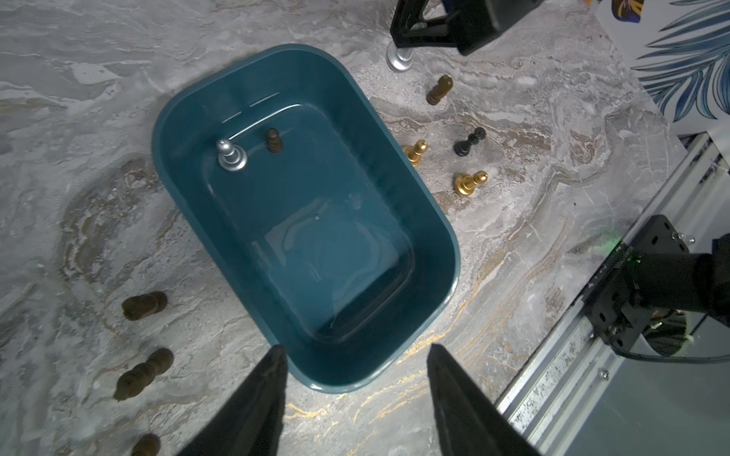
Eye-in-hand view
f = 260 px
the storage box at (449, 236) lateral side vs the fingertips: Right
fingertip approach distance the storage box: 12cm
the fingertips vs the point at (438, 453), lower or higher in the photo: Higher
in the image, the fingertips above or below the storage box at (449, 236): Below
